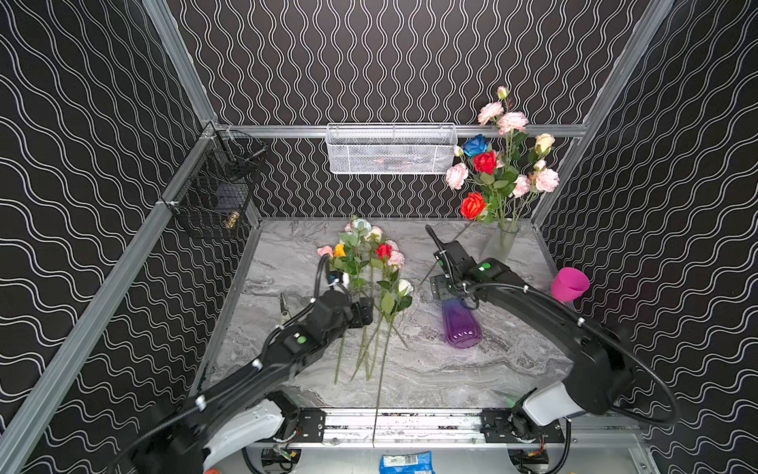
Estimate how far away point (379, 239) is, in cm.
112.3
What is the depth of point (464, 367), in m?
0.856
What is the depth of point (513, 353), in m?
0.880
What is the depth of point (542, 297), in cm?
51.2
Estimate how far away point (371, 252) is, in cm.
108.1
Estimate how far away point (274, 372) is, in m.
0.514
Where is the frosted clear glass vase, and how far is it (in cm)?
(508, 228), 95.5 cm
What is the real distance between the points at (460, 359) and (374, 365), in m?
0.253
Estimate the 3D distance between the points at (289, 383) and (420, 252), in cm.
62.4
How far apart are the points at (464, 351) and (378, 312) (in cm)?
28.8
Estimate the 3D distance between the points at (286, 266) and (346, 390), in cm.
48.7
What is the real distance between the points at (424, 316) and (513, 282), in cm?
44.3
